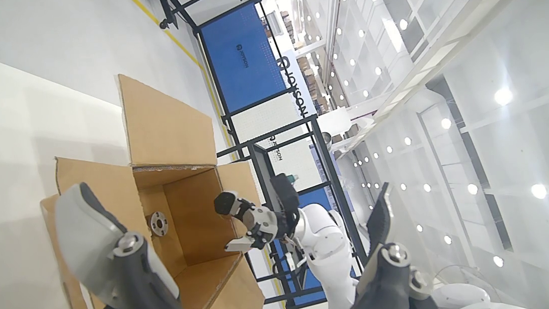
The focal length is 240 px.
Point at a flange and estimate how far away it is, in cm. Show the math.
Pixel: (160, 222)
Edges: (154, 212), (163, 236)
Size in the image = √((163 - 154)² + (236 - 212)²) = 26 px
Actual size ≈ 5.5 cm
Depth = focal length · actual size / size in the image = 240 · 5.5 / 26 = 50.8 cm
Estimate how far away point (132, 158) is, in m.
0.297
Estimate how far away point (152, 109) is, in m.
0.353
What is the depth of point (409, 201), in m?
5.770
